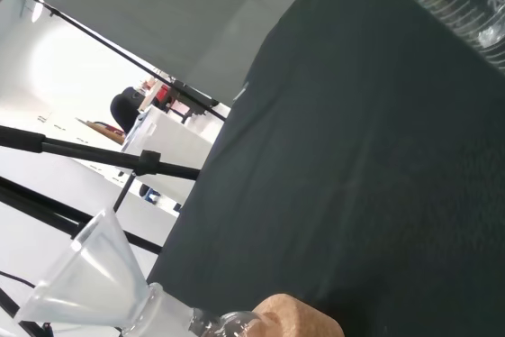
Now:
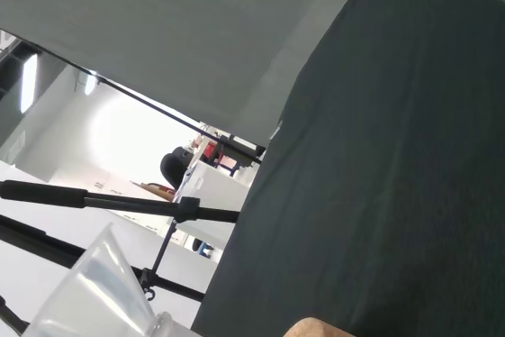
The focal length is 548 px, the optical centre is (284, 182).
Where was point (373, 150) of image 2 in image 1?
[343, 136]
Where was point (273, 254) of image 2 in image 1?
[236, 220]
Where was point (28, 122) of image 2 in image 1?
out of view
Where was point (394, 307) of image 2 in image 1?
[357, 290]
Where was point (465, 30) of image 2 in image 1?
[440, 37]
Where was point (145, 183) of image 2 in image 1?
[91, 121]
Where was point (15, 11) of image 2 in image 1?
out of view
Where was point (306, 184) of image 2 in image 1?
[273, 156]
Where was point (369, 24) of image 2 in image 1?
[345, 3]
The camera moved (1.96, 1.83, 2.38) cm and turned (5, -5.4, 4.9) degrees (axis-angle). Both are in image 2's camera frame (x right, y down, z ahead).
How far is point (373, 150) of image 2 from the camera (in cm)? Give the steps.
Same point in image 1: (343, 136)
Lens distortion: small
With the camera's turn undone = (343, 136) rotated by (-5, 5.4, -4.9) degrees = (393, 176)
Shift in y = 176 - 150 = 26 px
Pixels from centre = 176 - 182 = -6 px
Depth = (focal length · move down - pixels from centre · move ahead) / shift = (548 · 1.83 - (-6) · 2.38) / 26 = (1002.84 - (-14.28)) / 26 = 1017.12 / 26 = 39.1 cm
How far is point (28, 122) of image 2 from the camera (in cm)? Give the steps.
Same point in image 1: out of view, so can't triangulate
Depth by eye ≈ 675.4 cm
